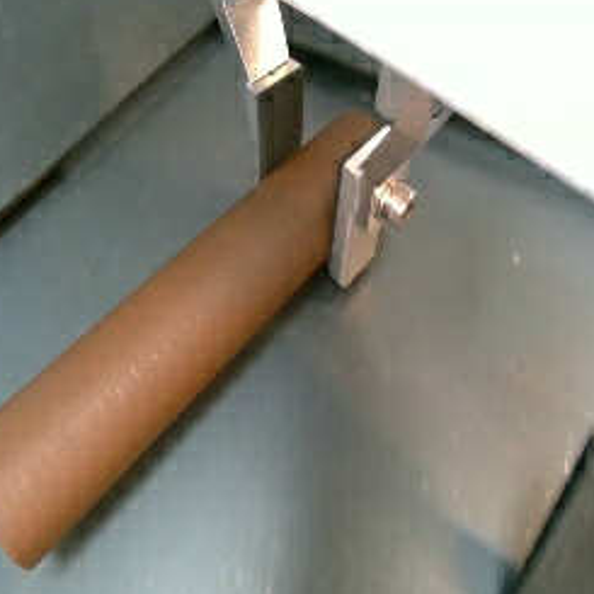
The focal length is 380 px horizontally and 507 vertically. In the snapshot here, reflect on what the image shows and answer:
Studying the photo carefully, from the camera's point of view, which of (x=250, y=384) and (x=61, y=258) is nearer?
(x=250, y=384)

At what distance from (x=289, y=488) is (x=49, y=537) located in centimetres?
6.7

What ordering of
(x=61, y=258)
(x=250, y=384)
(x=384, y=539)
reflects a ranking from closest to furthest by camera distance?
1. (x=384, y=539)
2. (x=250, y=384)
3. (x=61, y=258)

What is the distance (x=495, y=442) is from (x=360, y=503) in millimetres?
46

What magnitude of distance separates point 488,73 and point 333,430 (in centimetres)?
8.6

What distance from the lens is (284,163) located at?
0.151m

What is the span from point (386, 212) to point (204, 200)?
0.271ft

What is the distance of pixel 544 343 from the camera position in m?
0.136

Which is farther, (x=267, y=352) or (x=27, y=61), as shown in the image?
(x=27, y=61)

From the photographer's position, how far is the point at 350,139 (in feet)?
0.514

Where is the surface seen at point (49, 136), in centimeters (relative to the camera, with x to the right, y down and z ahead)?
(-11.3, -5.5, 16.9)

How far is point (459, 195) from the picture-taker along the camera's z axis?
0.171m

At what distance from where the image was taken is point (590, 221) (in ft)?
0.537

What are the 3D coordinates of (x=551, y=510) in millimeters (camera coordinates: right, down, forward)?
(74, 46, 111)

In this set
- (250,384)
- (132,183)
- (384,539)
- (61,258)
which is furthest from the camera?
(132,183)

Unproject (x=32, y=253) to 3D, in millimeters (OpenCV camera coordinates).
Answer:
(-110, -14, 154)

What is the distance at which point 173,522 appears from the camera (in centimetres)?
10.8

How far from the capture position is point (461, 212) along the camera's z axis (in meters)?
0.166

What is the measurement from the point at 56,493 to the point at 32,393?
0.89 inches

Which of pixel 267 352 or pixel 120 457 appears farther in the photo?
pixel 267 352

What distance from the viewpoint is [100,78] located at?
0.604ft

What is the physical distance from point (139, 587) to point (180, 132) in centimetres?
15.2

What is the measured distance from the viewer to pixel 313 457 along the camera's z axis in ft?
0.385
